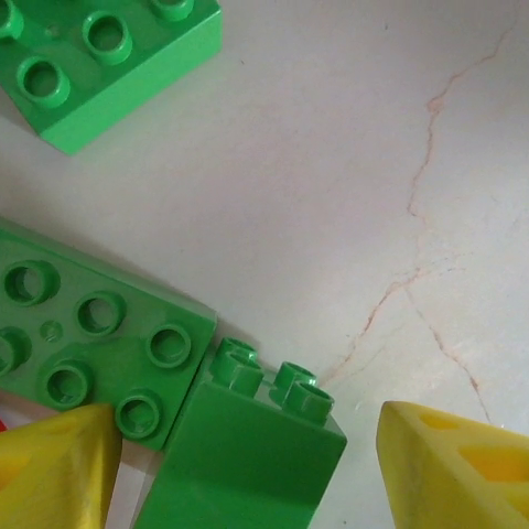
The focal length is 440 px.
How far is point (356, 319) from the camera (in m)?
0.115
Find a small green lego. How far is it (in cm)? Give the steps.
Location: (256, 445)
Opposite edges: (174, 429), (323, 492)
Size in the image = √((323 - 174)² + (492 - 429)²) = 162 px
Actual size ≈ 3.2 cm
Distance from the camera = focal length · actual size / size in the image = 440 · 3.2 / 162 = 8.7 cm
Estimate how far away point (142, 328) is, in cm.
9.2
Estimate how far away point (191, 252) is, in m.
0.112
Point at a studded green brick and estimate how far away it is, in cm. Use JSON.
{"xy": [3, 303], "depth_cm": 9.0}
